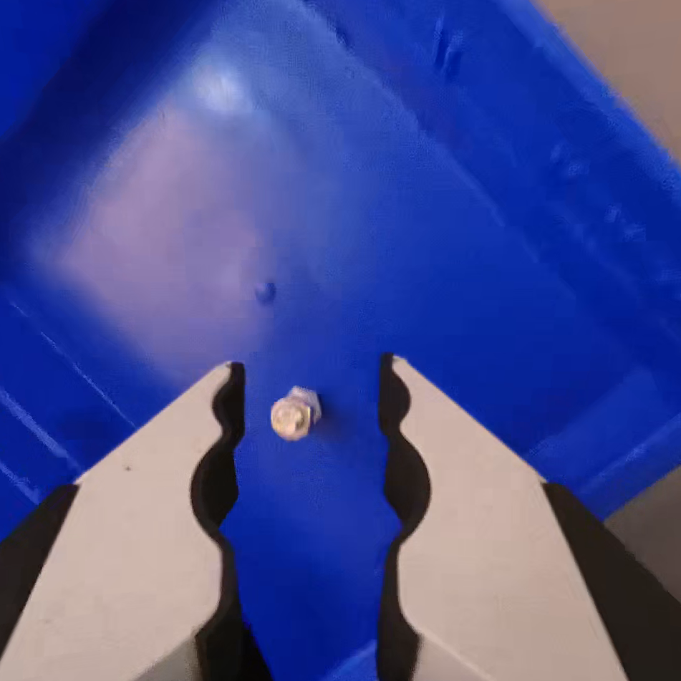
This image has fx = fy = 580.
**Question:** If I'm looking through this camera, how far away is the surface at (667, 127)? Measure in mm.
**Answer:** Close to 239 millimeters.

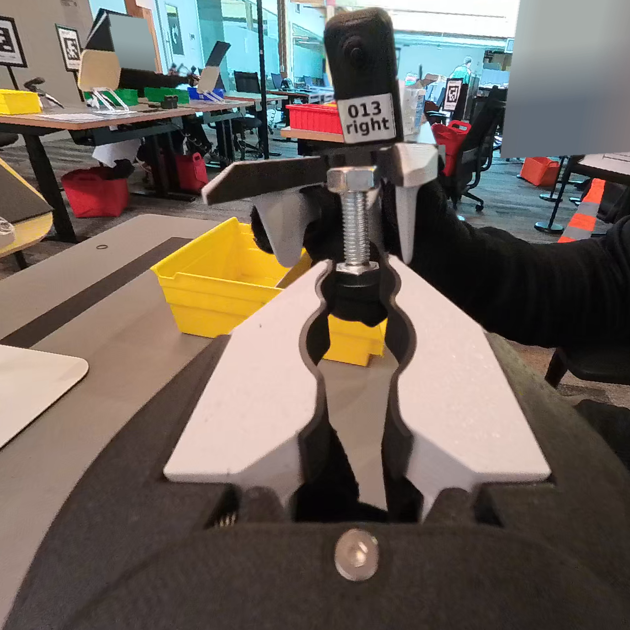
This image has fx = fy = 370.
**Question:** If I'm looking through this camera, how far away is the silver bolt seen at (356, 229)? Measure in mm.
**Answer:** Close to 127 millimeters.

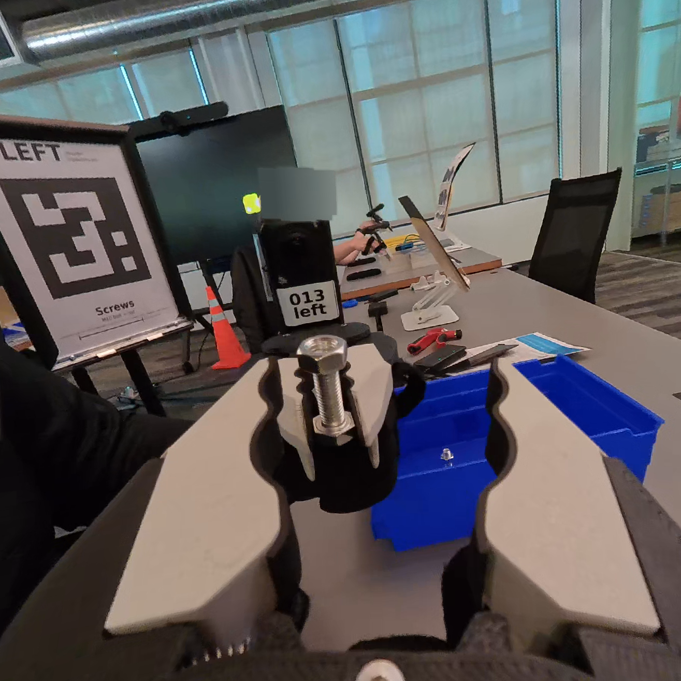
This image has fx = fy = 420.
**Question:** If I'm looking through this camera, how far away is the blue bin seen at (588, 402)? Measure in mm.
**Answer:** Close to 476 millimeters.

